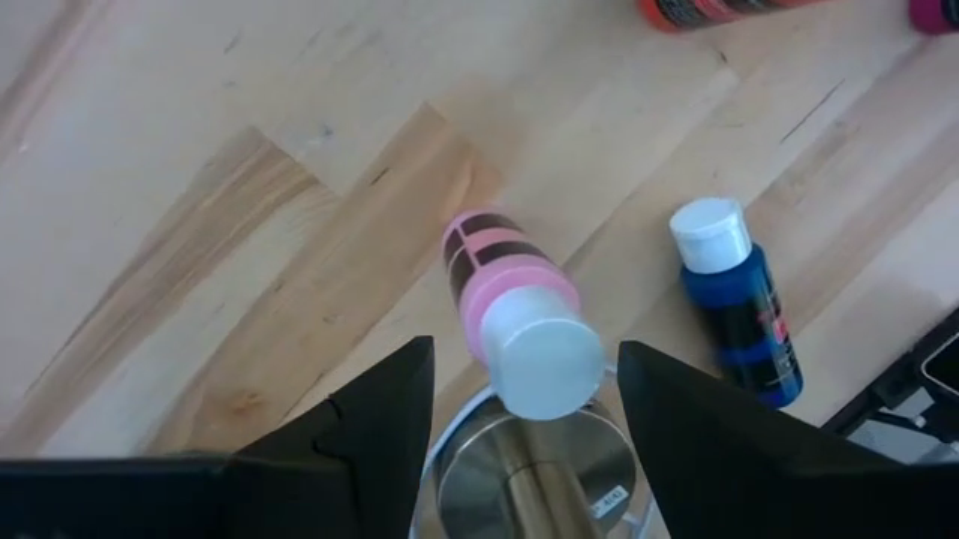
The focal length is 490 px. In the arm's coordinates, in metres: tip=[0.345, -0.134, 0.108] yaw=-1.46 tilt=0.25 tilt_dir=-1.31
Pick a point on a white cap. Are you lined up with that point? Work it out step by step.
White cap: pixel (543, 360)
Spot straight below the gripper: (528, 358)
Gap right in the image ≈ 0.003 m
Gap up in the image ≈ 0.001 m
Image right, in the arm's axes = (cos(yaw), sin(yaw)) = (cos(-1.46), sin(-1.46)) = (0.111, -0.994)
Image up, in the arm's axes = (-sin(yaw), cos(yaw)) = (0.994, 0.111)
Move = gap right * image right + gap up * image up = 0.003 * (0.111, -0.994) + 0.001 * (0.994, 0.111) = (0.001, -0.003) m
Target = tip + move = (0.345, -0.134) + (0.001, -0.003) = (0.346, -0.137) m
Distance to move = sqrt(0.001^2 + (-0.003)^2) = 0.003 m
Lined up (within 0.02 m)? 0.003 < 0.02, so yes
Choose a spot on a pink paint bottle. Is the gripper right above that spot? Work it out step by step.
Pink paint bottle: pixel (510, 292)
Spot straight below the gripper: (528, 358)
Gap right in the image ≈ 0.000 m
Gap up in the image ≈ 0.010 m
Image right, in the arm's axes = (cos(yaw), sin(yaw)) = (cos(-1.46), sin(-1.46)) = (0.111, -0.994)
Image up, in the arm's axes = (-sin(yaw), cos(yaw)) = (0.994, 0.111)
Move = gap right * image right + gap up * image up = 0.000 * (0.111, -0.994) + 0.010 * (0.994, 0.111) = (0.010, 0.001) m
Target = tip + move = (0.345, -0.134) + (0.010, 0.001) = (0.355, -0.133) m
Distance to move = sqrt(0.010^2 + 0.001^2) = 0.010 m
Lined up (within 0.02 m)? 0.010 < 0.02, so yes
